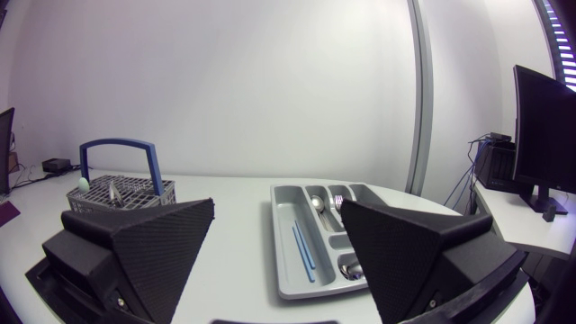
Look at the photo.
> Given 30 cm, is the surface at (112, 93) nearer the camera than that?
No
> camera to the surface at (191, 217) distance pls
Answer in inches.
Around 3.0 in
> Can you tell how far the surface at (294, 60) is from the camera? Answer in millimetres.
Around 743 mm
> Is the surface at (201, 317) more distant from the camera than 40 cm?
No
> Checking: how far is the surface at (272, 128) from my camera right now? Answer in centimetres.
Around 79.2 cm
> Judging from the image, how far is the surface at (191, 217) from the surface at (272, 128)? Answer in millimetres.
Around 725 mm
